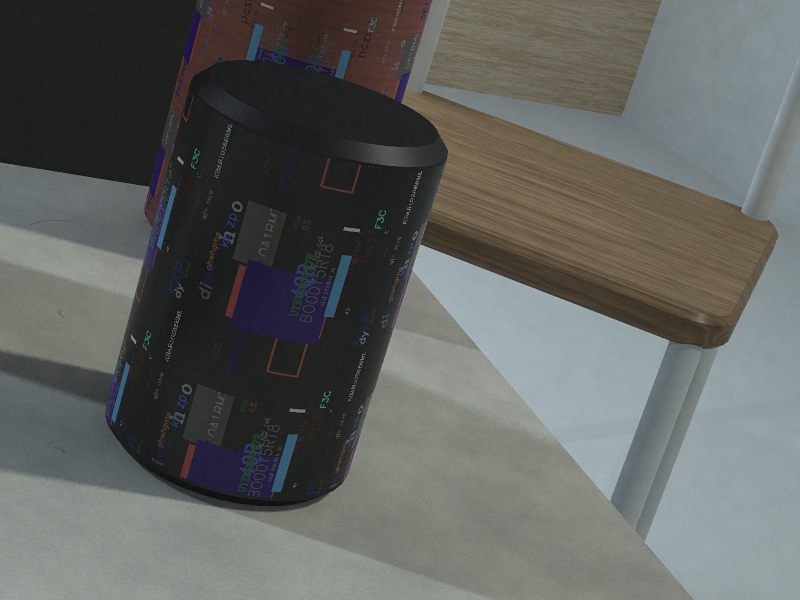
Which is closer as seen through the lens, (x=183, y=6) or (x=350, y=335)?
(x=350, y=335)

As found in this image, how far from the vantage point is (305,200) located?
47.6 cm

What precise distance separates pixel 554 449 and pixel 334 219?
16.8 centimetres

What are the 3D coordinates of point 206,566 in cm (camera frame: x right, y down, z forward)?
(-5.0, 6.9, 47.4)

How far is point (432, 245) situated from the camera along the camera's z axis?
1.517 m

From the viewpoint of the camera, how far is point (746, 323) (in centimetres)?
309.1

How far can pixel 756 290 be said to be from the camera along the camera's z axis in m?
3.297

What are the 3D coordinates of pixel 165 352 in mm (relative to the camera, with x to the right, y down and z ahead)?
(-64, 14, 500)

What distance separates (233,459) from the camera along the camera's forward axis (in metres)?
0.502

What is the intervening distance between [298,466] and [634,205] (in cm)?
125.3

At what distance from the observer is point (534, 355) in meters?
2.640

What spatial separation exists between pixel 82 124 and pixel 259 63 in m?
0.602

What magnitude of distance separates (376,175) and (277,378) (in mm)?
62

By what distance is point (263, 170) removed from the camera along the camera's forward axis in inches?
18.71

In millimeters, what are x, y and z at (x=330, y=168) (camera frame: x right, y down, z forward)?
(-18, -34, 474)

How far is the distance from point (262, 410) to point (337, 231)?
2.17 inches

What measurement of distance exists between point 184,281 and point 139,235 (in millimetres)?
202

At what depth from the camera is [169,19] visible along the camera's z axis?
109.6 centimetres

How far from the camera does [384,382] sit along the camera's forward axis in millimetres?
626
